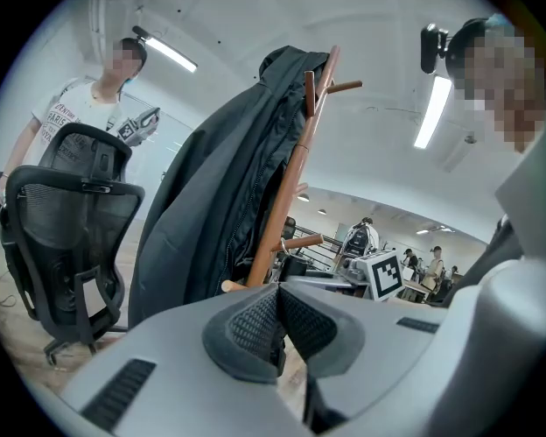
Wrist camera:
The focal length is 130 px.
[INFO] deeper of point (315, 240) and point (342, 110): point (342, 110)
[INFO] point (264, 274) or point (321, 158) in front: point (264, 274)
[INFO] closer to viewer point (301, 299) vs point (303, 241): point (301, 299)
[INFO] measured depth of point (287, 256): 0.233 m
